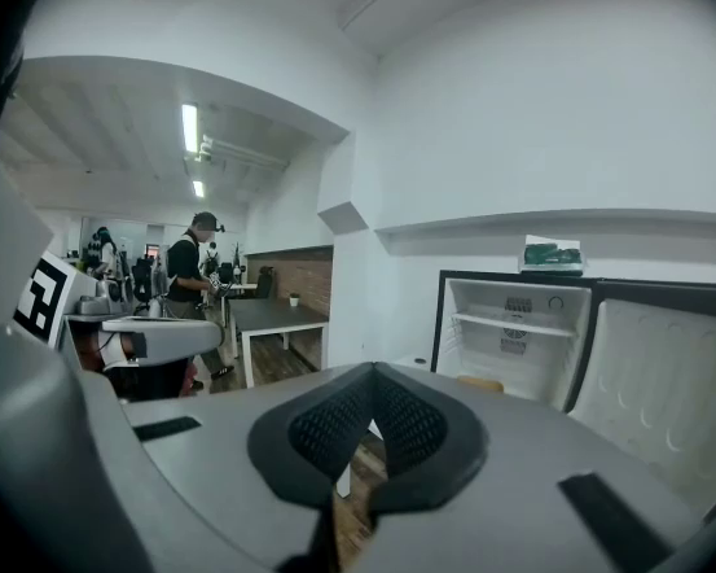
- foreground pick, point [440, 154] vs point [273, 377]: point [440, 154]
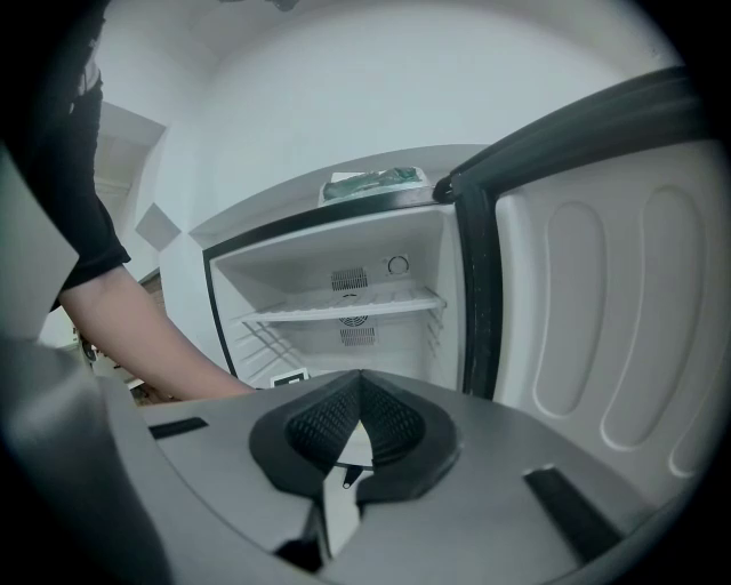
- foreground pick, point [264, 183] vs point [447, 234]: point [447, 234]
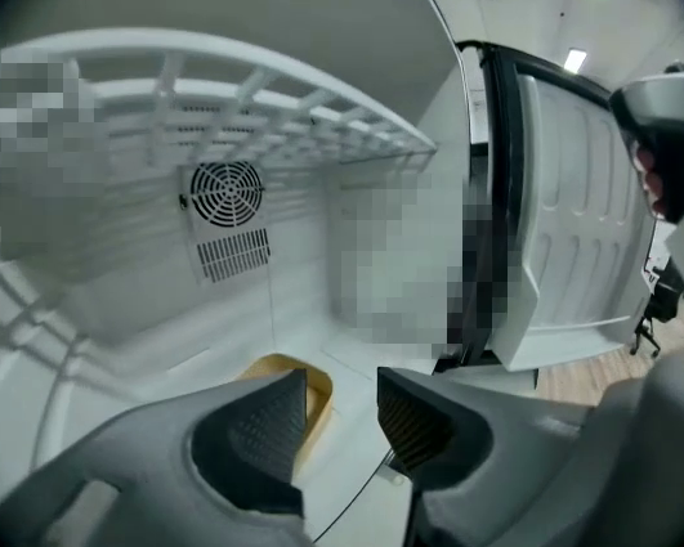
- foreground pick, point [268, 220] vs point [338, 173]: point [268, 220]
